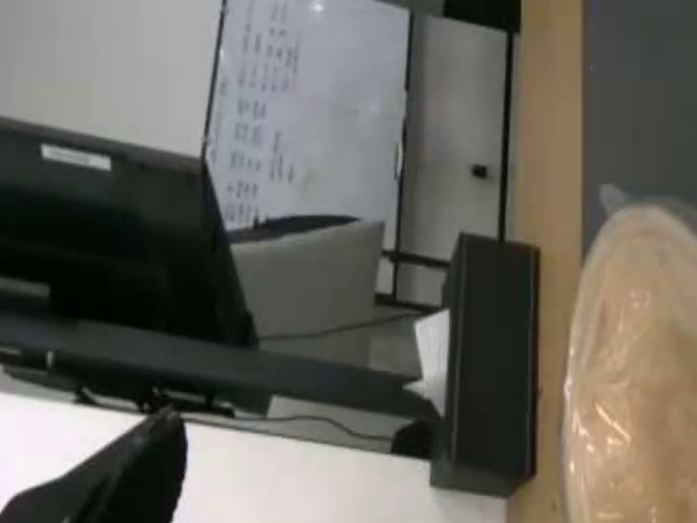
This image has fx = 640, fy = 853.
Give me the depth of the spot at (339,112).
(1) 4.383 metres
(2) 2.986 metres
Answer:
(2) 2.986 metres
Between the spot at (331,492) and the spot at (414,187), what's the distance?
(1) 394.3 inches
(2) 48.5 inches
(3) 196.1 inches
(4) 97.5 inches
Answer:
(4) 97.5 inches
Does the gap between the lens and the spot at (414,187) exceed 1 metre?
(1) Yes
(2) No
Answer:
(1) Yes
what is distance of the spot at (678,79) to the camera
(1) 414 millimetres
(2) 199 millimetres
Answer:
(1) 414 millimetres
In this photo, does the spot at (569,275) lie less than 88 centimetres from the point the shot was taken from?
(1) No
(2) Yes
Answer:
(2) Yes
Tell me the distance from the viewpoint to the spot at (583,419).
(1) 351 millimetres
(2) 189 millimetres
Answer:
(1) 351 millimetres
